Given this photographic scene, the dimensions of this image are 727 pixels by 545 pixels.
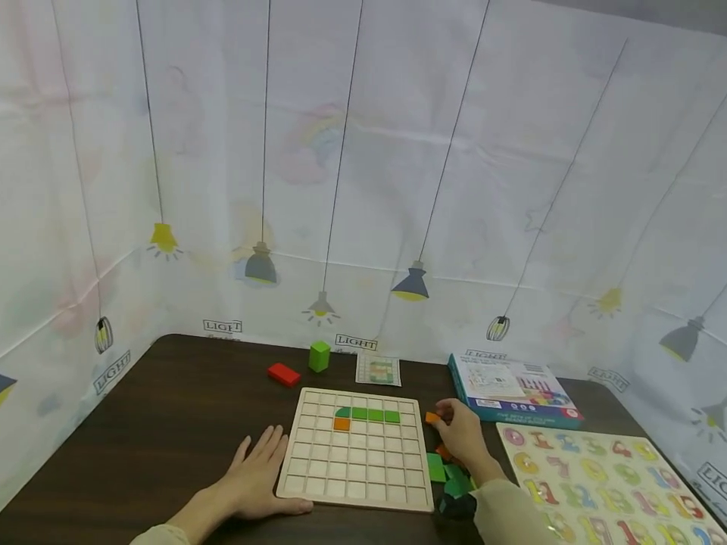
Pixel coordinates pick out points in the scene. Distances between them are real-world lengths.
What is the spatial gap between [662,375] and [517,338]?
272mm

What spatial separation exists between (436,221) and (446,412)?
379 mm

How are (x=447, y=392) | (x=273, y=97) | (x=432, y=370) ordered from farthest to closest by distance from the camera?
(x=432, y=370) > (x=447, y=392) > (x=273, y=97)

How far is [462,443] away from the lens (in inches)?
22.25

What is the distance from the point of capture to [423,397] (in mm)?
732

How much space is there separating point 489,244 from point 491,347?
11.11 inches

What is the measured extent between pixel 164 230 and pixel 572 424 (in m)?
0.869

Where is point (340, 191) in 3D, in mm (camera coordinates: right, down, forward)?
(-39, -157, 648)

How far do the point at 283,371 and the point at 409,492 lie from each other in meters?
0.334

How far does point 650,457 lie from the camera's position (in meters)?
0.648

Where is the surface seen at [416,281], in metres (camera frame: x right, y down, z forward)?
(0.103, 0.020, 0.722)

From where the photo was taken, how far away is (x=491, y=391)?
2.366ft

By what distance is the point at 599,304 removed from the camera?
2.397 ft

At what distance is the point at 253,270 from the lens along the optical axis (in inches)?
29.55

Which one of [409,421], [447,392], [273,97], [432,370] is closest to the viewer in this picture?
[273,97]

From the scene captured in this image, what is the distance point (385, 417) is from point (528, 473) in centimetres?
24.8

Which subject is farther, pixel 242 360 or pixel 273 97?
pixel 242 360

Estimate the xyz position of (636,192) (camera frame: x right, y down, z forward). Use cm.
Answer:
(46.3, -15.1, 62.3)

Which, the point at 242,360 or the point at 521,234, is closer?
the point at 521,234

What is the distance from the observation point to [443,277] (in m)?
0.711

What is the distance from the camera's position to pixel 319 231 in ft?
2.253

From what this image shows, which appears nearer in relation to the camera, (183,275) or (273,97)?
(273,97)

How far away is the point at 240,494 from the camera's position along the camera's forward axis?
0.462 metres
